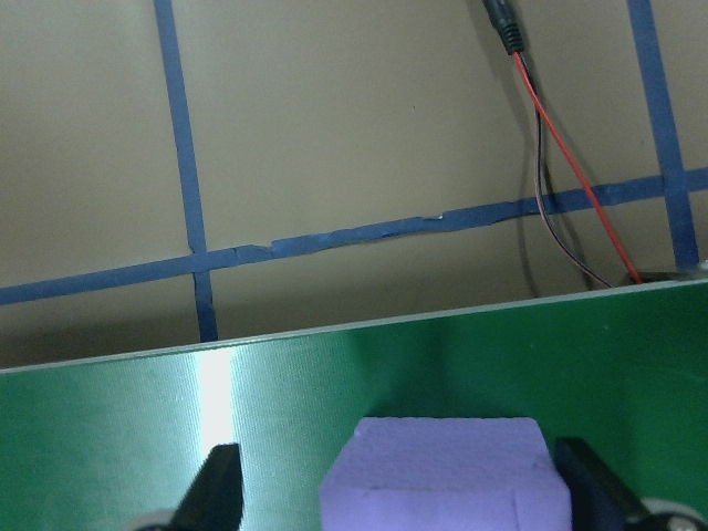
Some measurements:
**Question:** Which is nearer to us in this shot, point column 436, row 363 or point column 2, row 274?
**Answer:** point column 436, row 363

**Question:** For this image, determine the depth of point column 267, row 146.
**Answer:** 270 millimetres

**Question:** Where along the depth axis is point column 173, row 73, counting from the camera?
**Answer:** 280 millimetres

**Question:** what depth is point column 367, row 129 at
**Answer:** 260 millimetres

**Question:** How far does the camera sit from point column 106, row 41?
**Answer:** 287 millimetres

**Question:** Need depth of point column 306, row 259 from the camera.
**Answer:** 266 millimetres

